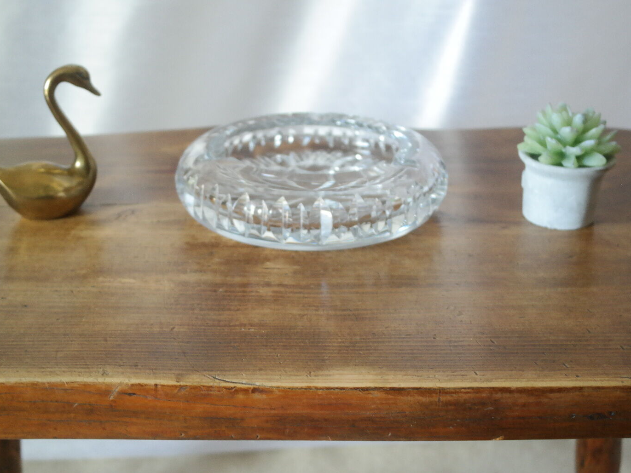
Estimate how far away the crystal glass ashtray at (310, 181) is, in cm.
72.7
